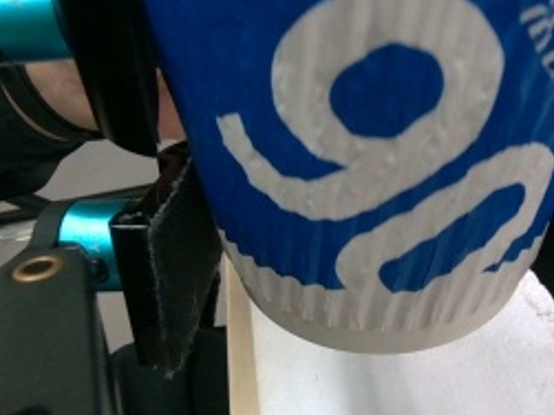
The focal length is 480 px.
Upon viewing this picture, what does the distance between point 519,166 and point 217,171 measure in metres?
0.045

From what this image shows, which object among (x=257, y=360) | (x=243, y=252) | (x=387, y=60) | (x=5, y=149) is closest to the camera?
(x=387, y=60)

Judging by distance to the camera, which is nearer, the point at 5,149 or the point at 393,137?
the point at 393,137

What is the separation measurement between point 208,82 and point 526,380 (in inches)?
7.92

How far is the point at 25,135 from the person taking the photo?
10.09 inches

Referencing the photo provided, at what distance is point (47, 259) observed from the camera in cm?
7.6

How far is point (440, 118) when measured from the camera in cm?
5.8

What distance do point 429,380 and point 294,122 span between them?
0.611 feet

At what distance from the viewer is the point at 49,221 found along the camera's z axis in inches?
3.57

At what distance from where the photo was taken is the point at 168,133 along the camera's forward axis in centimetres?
20.4

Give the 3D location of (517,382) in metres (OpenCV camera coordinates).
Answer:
(0.105, 0.077, 0.200)

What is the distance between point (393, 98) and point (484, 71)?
0.036ft

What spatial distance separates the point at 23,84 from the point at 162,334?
0.184m

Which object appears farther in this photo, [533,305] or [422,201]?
[533,305]

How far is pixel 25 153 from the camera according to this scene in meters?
0.273

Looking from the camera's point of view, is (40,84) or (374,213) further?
(40,84)

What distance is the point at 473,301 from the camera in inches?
3.26

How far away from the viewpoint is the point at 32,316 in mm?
64

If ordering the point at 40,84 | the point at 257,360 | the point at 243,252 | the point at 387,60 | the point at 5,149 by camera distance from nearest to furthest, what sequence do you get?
the point at 387,60 < the point at 243,252 < the point at 40,84 < the point at 257,360 < the point at 5,149

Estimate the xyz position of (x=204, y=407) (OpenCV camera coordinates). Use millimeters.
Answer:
(-50, 142, 352)

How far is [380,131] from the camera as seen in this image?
6.0 centimetres

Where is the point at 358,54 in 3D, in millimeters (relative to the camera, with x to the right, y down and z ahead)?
(9, -18, 54)
